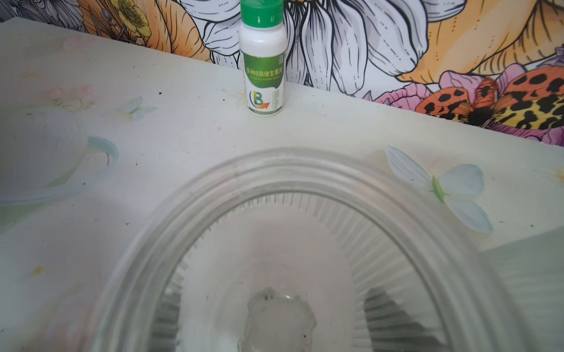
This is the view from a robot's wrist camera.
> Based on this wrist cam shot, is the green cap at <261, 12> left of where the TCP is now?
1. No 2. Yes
2
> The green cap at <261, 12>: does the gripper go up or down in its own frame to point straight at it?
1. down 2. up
2
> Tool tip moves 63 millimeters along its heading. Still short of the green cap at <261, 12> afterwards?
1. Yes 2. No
1
